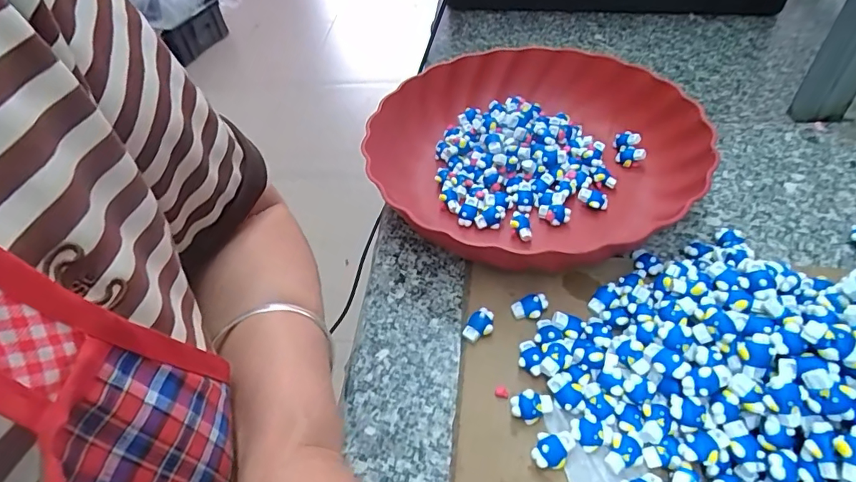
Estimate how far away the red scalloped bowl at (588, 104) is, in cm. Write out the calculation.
Edge pixels: (364, 159), (718, 159)
True size ≈ 27.7 cm
Size in the image = 718 − 364 = 354 px
Focal length ≈ 490 px
Distance from the camera = focal length × true size / size in the image = 490 × 27.7 / 354 = 38.3 cm
